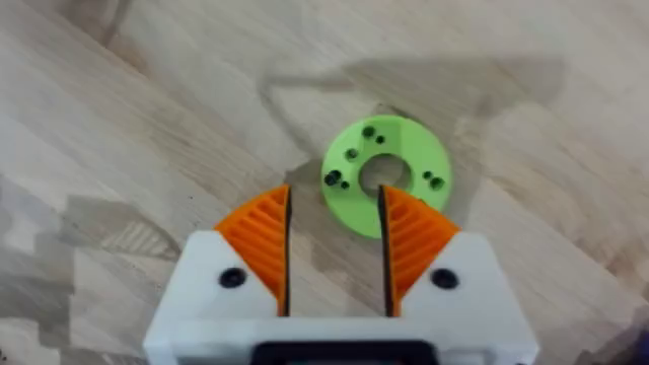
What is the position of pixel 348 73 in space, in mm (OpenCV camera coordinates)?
(14, -74, 263)

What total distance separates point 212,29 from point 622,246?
13.26 inches

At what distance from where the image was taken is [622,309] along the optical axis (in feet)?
0.922

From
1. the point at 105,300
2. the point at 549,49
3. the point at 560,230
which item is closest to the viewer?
the point at 549,49

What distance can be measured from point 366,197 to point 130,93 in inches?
7.55

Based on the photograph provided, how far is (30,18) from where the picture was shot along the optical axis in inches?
10.73

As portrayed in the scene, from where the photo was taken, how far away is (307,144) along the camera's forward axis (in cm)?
27.4

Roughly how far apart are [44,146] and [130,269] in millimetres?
118

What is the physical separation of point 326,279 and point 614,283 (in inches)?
8.52

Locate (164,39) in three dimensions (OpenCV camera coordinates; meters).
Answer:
(-0.119, -0.100, 0.268)

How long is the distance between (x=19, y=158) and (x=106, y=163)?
0.073 metres

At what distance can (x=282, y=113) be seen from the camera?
0.271 meters

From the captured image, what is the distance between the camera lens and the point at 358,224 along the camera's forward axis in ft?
0.858

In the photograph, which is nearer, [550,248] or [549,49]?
[549,49]

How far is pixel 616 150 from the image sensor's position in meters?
0.259

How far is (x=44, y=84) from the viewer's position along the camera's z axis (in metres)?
0.281

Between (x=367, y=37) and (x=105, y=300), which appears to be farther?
(x=105, y=300)

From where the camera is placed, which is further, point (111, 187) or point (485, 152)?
point (111, 187)

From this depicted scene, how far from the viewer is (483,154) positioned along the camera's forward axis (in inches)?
10.48

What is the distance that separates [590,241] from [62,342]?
442 millimetres

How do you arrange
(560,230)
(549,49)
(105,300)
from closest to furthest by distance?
(549,49), (560,230), (105,300)

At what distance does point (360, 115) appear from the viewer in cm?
26.7

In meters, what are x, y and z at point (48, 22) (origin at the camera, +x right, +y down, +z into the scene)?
(-0.206, -0.114, 0.272)
